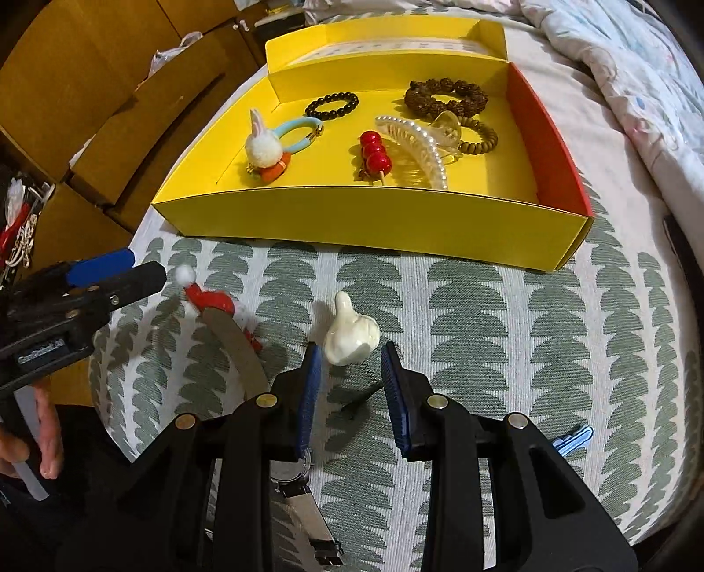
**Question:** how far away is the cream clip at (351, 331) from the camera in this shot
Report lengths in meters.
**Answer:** 0.142 m

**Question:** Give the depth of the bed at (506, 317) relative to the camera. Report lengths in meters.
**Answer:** 0.143 m

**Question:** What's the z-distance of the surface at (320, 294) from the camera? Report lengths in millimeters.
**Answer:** 191 mm

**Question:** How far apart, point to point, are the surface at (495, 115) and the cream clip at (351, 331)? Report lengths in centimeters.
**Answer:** 26.8 cm

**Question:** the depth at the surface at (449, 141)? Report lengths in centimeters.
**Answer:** 16.9 cm

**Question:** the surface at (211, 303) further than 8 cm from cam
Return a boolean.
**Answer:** true

